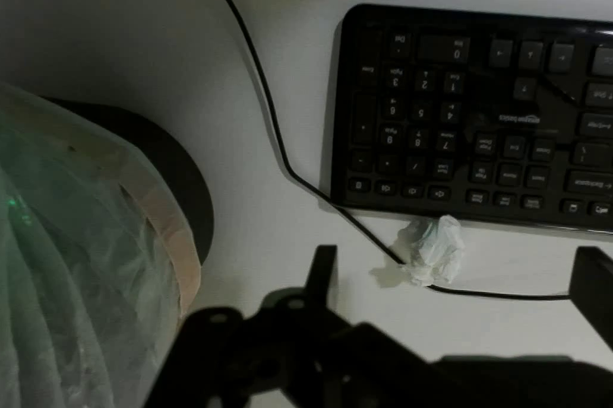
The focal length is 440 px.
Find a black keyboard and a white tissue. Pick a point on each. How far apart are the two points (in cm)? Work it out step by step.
Black keyboard: pixel (525, 120), depth: about 28.8 cm
White tissue: pixel (433, 267), depth: about 30.8 cm
Difference across the image: about 11.5 cm
Depth difference = 30.8 - 28.8 = 2.0 cm
Total distance = sqrt(difference across the image^2 + depth difference^2) = sqrt(11.5^2 + 2.0^2) = 11.7 cm
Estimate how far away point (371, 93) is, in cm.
29.2
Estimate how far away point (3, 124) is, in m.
0.171
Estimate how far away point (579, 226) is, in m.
0.304
